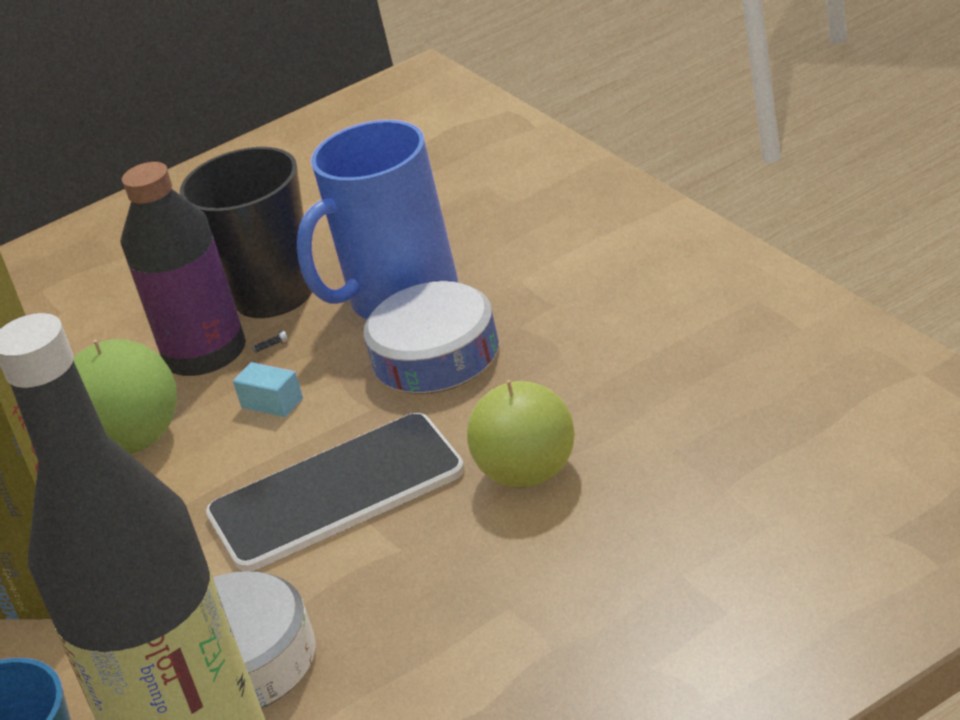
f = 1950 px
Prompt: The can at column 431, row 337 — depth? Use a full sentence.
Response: From the lens, the can at column 431, row 337 is about 4.1 ft away.

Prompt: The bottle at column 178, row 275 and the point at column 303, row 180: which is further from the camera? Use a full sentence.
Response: Measured from the camera, the farther of the bottle at column 178, row 275 and the point at column 303, row 180 is the point at column 303, row 180.

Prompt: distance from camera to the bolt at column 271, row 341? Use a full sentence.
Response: Along the camera's viewing axis, the bolt at column 271, row 341 is 4.4 ft out.

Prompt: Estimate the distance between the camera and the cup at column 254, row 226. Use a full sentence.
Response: The cup at column 254, row 226 sits 4.3 ft from the camera.

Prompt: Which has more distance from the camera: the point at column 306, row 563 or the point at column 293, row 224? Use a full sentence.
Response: Of the point at column 293, row 224 and the point at column 306, row 563, the camera is farther from the point at column 293, row 224.

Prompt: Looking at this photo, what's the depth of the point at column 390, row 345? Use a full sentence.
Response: Along the camera's viewing axis, the point at column 390, row 345 is 4.1 ft out.

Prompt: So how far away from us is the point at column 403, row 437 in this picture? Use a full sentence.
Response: From the viewpoint of this photo, the point at column 403, row 437 is 4.0 ft away.

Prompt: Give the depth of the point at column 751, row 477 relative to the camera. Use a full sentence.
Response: Relative to the camera, the point at column 751, row 477 sits at a depth of 3.7 ft.

